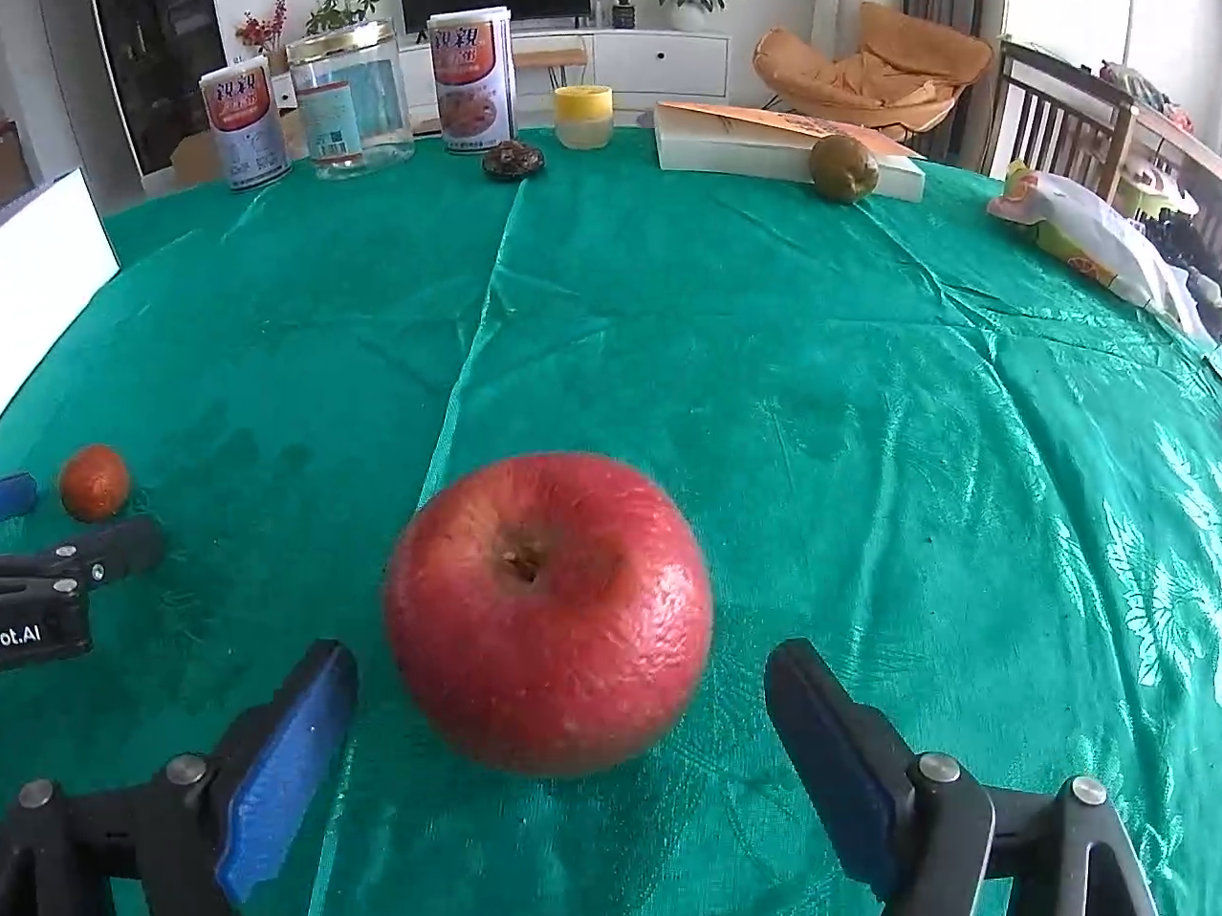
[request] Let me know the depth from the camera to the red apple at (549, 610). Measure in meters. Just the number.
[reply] 0.091
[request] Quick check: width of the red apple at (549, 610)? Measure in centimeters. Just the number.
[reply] 5.6
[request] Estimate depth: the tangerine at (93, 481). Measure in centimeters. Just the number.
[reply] 17.1
